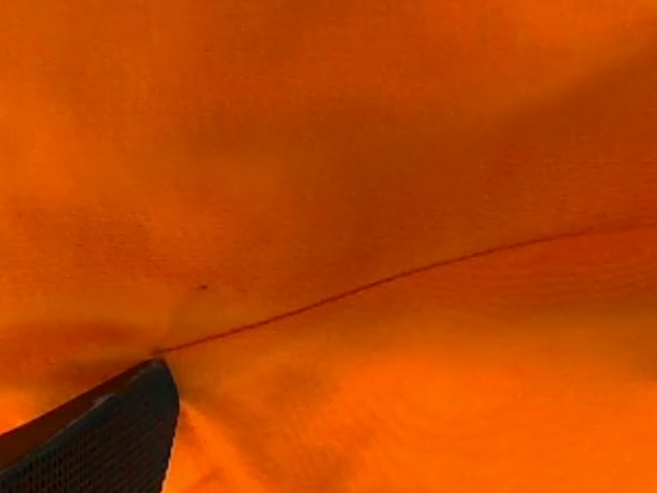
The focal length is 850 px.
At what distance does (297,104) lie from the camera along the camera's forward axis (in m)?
0.12

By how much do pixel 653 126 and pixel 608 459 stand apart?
0.07m

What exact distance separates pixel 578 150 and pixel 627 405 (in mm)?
52

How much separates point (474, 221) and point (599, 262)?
0.072 ft

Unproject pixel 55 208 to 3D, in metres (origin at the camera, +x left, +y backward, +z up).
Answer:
(0.041, -0.136, 0.006)

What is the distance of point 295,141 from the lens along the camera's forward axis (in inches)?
5.00

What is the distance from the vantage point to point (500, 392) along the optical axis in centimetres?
14.8

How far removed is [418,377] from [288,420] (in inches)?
0.94

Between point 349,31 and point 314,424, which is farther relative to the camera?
point 314,424

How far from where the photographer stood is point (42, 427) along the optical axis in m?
0.11

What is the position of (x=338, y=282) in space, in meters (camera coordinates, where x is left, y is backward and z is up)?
(-0.002, -0.138, -0.006)

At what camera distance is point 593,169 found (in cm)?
12.7

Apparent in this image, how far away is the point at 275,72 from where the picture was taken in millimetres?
121

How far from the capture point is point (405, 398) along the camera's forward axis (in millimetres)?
147

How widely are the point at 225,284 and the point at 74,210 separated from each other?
0.03 m

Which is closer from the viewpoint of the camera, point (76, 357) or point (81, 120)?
point (81, 120)

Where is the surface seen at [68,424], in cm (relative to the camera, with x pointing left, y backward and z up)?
(3.3, -11.1, -2.3)

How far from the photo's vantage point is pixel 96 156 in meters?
0.13

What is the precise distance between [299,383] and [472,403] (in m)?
0.03

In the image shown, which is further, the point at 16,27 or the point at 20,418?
the point at 20,418

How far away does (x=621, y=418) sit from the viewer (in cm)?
15.1
